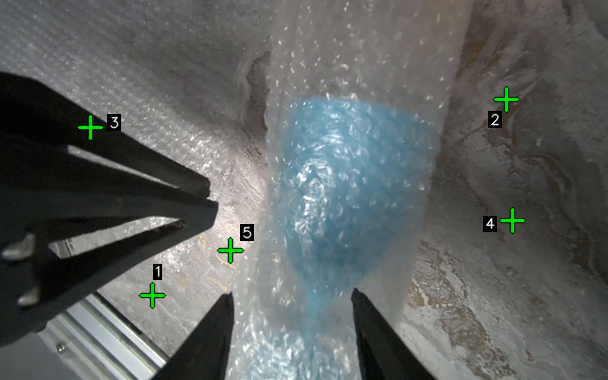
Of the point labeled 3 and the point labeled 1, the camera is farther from the point labeled 1.
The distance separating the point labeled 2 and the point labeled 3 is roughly 9.6 inches.
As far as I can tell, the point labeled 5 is 7.9 inches from the camera.
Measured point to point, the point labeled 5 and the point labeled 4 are 9.0 inches apart.
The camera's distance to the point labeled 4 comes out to 6.2 inches.
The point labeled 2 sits 6.2 inches from the camera.
